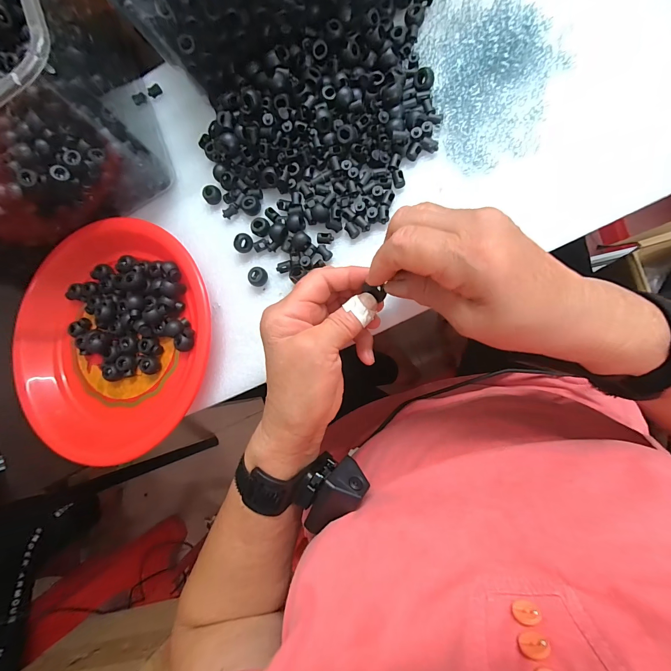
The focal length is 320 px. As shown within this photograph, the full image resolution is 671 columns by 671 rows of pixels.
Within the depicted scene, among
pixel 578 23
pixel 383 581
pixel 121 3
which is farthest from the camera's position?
pixel 578 23

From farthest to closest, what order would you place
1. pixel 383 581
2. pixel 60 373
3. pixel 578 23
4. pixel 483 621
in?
pixel 60 373 > pixel 578 23 > pixel 383 581 > pixel 483 621

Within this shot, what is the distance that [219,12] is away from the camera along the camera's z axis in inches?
10.25

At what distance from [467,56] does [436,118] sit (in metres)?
0.055

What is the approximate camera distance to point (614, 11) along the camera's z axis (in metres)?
0.257

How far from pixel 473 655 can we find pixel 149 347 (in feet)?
1.032

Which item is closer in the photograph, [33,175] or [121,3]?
[121,3]

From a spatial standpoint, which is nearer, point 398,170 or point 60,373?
point 398,170

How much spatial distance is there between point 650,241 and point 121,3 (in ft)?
1.902

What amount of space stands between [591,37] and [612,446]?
319mm

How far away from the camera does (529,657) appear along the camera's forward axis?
0.140m

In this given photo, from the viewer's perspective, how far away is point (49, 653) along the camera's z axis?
20.93 inches

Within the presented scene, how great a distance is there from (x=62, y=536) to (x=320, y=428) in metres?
0.917

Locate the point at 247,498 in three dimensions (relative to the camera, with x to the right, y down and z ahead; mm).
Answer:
(-66, 122, 238)

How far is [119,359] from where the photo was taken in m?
0.306

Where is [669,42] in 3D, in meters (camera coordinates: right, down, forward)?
(0.255, -0.224, 0.243)

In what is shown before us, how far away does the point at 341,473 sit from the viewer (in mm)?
241

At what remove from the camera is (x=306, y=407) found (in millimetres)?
209

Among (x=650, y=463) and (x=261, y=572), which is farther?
(x=261, y=572)

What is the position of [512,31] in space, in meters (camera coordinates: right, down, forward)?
(0.145, -0.248, 0.260)

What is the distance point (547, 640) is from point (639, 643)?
0.034 meters

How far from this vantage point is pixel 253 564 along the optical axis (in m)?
0.251

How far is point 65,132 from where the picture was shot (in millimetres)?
274
